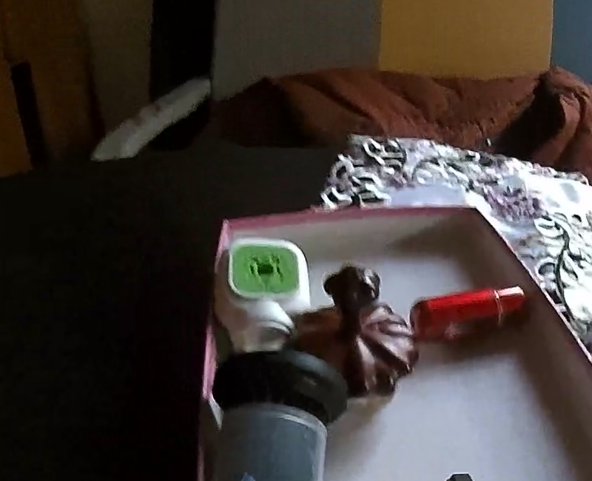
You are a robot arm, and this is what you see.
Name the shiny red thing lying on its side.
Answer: A small red tube
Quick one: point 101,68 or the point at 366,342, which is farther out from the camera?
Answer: The farther one is point 101,68.
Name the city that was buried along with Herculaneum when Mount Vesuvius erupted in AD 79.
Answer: The city was Pompeii.
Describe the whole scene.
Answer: An open box with a white interior and pink rim holds several small objects, with a grey, black-rimmed cylinder in the foreground. It rests on a dark surface beside a white cloth or sheet with a dark, swirling pattern. Behind it are a reddish-brown fabric and a dim background with grey and yellowish panels.
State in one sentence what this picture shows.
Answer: A shallow white box with pink edges sits on a dark surface, holding a few small items such as a shiny red tube, a dark brown ridged object and a white item with a green top.
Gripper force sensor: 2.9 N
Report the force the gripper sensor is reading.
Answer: 2.9 N
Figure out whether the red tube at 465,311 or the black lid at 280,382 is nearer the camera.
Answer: The closer one is the black lid.
